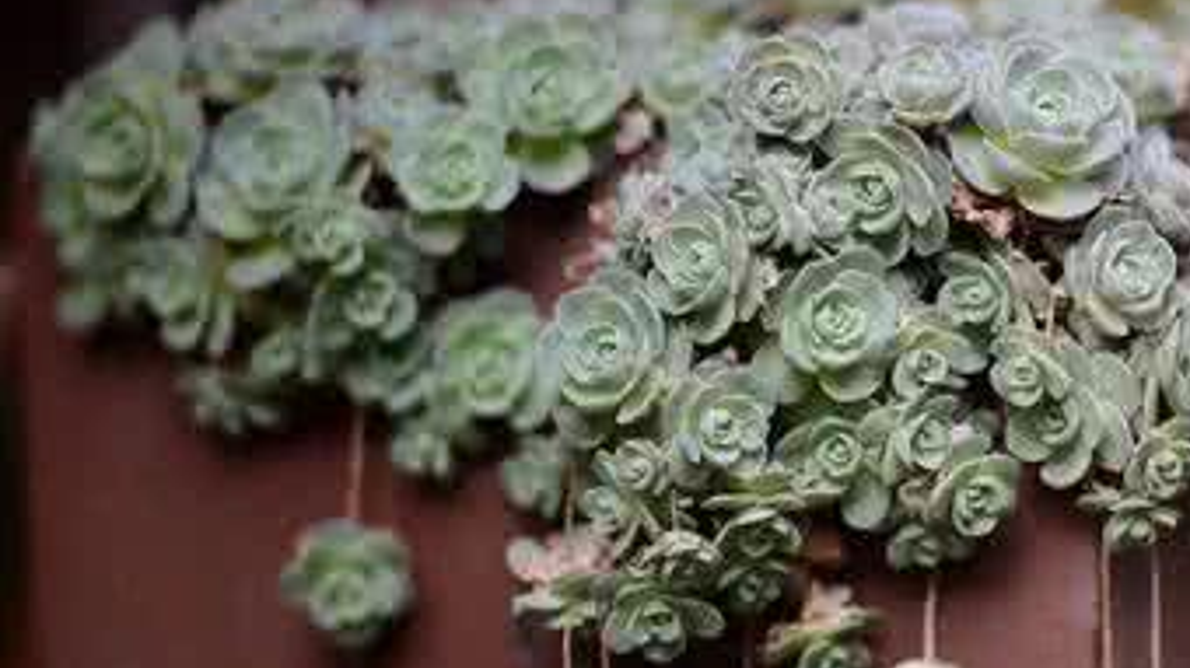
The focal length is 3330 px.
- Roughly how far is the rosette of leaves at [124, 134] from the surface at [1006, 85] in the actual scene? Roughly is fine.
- Around 16 centimetres.
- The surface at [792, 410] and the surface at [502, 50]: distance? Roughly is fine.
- Around 9 centimetres.
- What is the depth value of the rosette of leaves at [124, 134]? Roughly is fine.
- Around 56 centimetres.
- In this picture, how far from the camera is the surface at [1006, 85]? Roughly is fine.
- Around 49 centimetres.
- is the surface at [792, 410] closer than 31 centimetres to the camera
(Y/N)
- N.
